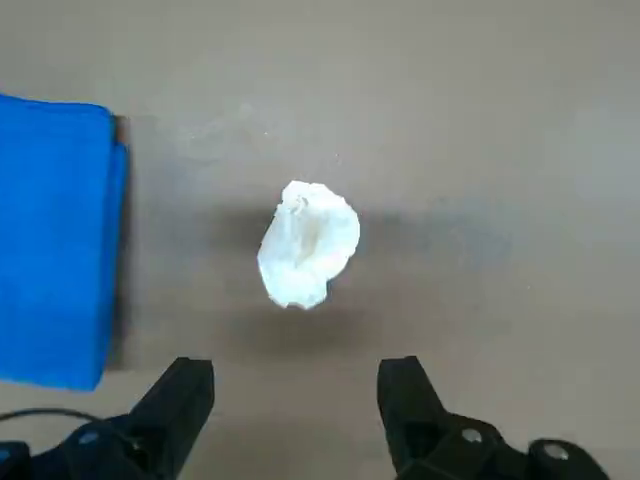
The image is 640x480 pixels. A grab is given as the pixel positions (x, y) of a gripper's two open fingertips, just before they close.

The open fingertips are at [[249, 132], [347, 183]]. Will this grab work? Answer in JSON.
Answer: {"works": false, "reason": "misses"}

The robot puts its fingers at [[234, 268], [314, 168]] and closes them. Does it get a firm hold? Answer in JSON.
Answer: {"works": false, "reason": "slips"}

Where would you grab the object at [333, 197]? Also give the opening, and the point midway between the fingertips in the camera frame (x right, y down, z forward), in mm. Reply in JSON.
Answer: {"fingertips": [[253, 222], [360, 265]], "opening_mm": 82, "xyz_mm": [-11, 0, 274]}

